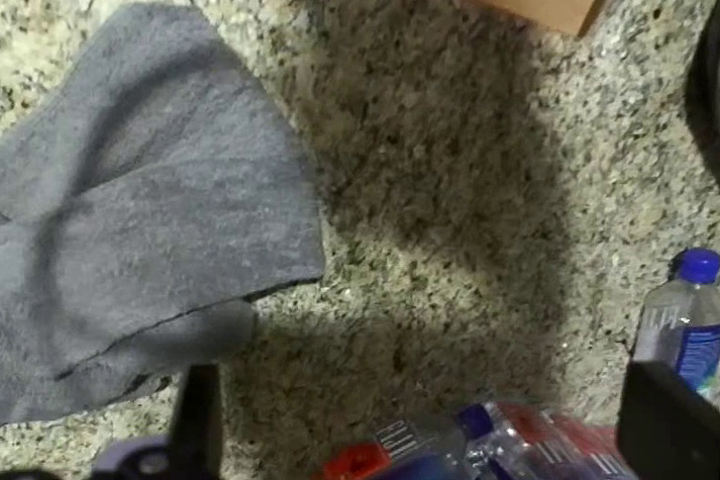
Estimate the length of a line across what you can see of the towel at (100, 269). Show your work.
Physical size ≈ 20.7 cm
Edges: (12, 127), (167, 375)
Apparent size = √((167 − 12)² + (375 − 127)²) = 292 px
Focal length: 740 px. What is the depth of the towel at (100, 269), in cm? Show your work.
Depth = focal length × physical size ÷ apparent size = 740 × 20.7 ÷ 292 = 52.5 cm
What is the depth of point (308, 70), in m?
0.54
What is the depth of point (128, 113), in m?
0.50
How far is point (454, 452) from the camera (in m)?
0.72
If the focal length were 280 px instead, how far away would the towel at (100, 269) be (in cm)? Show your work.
Depth = focal length × physical size ÷ apparent size = 280 × 20.7 ÷ 292 = 19.8 cm
